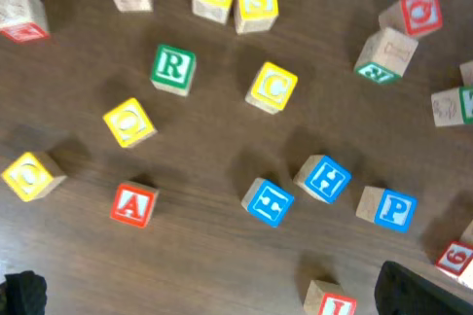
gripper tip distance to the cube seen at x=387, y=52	25.8 centimetres
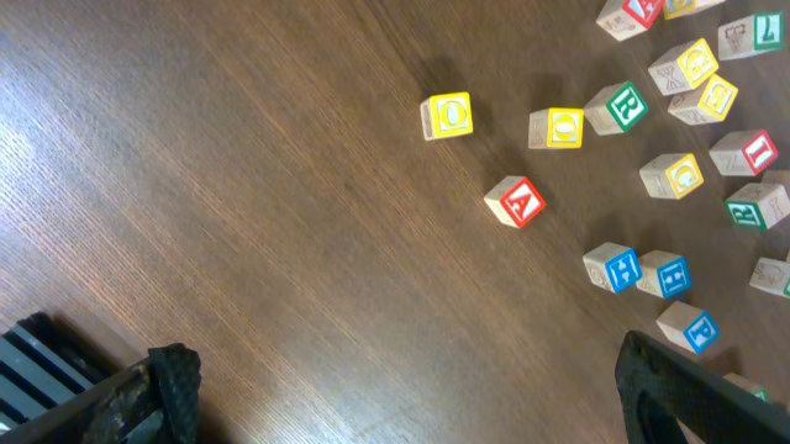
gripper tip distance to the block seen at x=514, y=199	24.3 centimetres
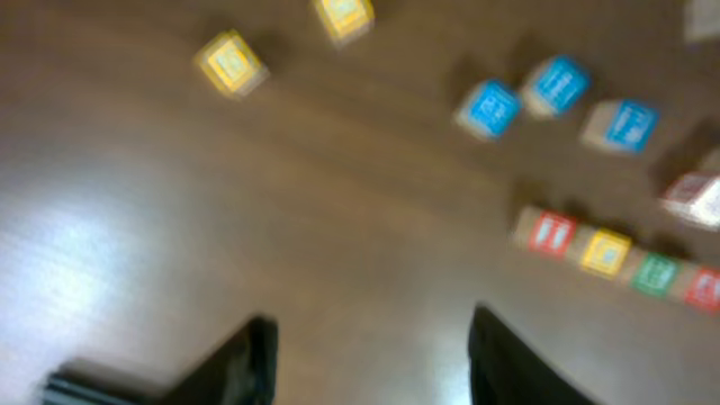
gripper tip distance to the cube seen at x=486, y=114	22.8 centimetres
